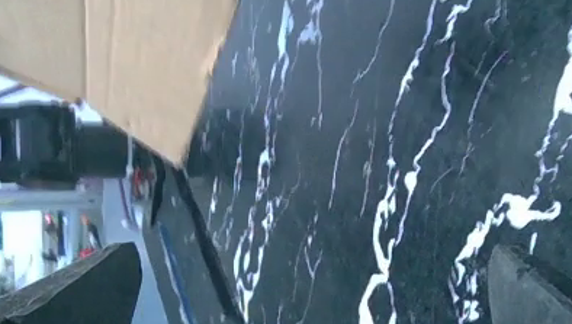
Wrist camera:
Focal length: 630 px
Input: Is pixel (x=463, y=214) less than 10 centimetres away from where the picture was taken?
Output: no
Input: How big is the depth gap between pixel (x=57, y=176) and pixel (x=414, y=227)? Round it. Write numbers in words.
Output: forty-three centimetres
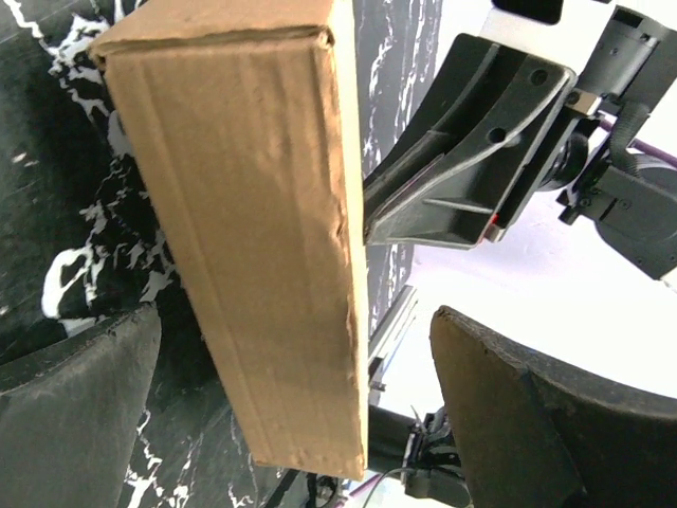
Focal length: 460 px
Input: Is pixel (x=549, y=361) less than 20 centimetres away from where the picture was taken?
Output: yes
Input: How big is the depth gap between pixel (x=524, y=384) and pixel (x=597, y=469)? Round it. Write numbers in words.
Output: two centimetres
